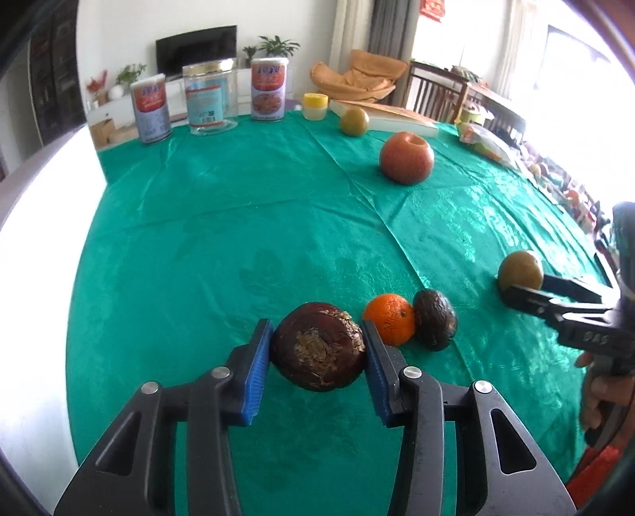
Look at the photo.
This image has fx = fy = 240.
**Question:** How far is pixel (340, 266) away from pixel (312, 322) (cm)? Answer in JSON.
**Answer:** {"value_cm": 8.3}

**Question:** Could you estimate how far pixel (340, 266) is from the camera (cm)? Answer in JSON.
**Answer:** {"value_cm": 18.6}

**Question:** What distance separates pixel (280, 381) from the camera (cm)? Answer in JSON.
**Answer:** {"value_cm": 12.8}

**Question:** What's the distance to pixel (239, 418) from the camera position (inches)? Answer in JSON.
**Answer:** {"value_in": 2.4}

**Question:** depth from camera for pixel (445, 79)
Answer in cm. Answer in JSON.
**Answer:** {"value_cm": 148.4}

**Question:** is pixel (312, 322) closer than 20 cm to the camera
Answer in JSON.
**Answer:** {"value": true}

